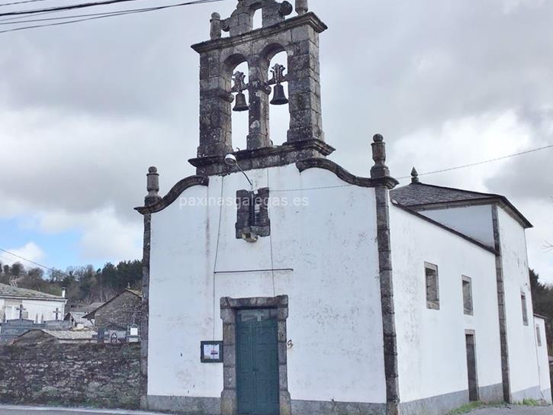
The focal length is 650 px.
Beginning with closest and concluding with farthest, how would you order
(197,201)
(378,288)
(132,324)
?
(378,288) < (197,201) < (132,324)

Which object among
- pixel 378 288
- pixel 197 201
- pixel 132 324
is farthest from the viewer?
pixel 132 324

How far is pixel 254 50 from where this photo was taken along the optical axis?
1566 centimetres

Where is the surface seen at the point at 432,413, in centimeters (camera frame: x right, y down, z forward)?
(341, 452, 1451)

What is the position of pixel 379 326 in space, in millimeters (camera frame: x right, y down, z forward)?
(2069, 2388, 13222)

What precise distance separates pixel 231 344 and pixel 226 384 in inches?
34.2

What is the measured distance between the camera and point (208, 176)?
15735 mm

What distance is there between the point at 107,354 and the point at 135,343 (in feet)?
2.65

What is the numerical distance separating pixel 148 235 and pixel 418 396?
7426mm

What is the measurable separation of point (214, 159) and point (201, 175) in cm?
55

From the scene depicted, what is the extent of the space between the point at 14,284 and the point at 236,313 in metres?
52.7

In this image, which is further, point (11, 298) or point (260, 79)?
point (11, 298)

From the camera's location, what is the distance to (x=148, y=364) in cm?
1546

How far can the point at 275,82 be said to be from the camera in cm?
1547

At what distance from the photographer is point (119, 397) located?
51.6 feet

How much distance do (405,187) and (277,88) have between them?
36.7 feet

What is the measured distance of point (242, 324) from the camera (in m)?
14.8

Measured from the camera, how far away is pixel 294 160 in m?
14.7

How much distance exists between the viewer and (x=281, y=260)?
47.6ft

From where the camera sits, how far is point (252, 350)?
14.6m

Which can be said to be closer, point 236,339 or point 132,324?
point 236,339

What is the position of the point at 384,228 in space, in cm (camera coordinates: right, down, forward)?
(223, 43, 1351)
